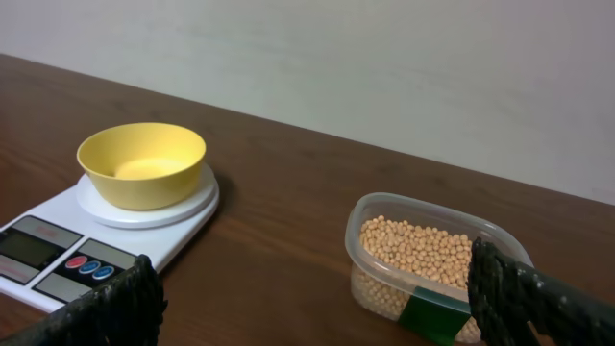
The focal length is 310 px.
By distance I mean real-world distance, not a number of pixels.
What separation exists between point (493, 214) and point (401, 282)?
310 mm

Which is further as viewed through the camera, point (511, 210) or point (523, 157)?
point (523, 157)

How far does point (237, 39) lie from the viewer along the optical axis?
60.0cm

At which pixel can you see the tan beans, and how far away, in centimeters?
(424,252), 29.3 centimeters

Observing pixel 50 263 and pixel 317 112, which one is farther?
pixel 317 112

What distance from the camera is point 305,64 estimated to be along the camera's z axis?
0.590 m

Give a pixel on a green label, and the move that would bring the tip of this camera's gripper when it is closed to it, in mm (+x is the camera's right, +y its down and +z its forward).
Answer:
(432, 312), offset (98, 73, 142)

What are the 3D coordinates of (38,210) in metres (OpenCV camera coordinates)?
(-0.263, 0.039, 0.306)

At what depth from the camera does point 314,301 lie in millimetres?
291

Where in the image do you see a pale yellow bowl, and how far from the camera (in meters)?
(142, 164), 0.361 meters

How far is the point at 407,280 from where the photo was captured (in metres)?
0.233

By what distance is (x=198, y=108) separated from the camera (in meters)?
0.648

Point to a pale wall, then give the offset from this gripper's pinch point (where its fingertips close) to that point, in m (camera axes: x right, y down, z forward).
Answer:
[384,58], offset (0.143, -0.236, 0.457)

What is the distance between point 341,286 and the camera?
31.0 centimetres

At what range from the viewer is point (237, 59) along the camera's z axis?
2.020 feet

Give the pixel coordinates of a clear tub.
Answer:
[384,208]

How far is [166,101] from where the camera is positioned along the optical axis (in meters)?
0.659

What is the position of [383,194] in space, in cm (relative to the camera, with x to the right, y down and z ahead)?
(8.3, 2.4, 32.7)

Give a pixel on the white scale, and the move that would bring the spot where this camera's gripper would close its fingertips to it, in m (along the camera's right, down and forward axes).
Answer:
(57, 244), offset (-0.222, 0.031, 0.183)

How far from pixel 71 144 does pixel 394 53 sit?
1.768ft

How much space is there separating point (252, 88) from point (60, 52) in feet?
1.577

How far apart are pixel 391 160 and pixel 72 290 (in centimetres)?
48.5

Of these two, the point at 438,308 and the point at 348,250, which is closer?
the point at 438,308
